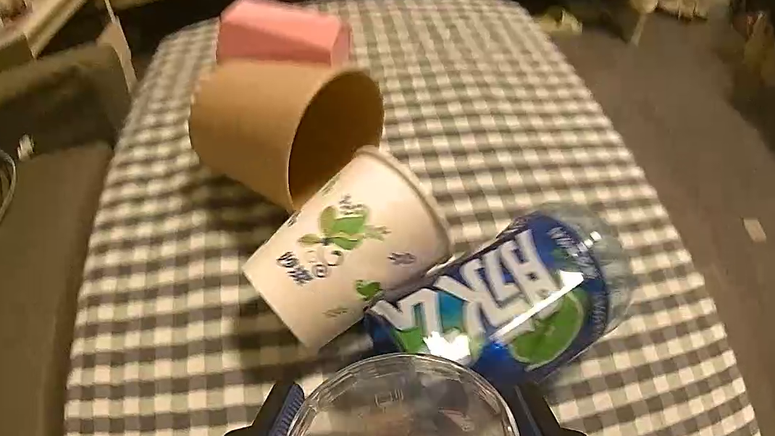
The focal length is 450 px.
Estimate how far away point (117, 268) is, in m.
0.23
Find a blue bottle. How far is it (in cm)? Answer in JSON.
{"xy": [497, 307], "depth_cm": 16.3}
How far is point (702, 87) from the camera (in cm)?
129.3
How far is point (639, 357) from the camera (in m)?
0.22
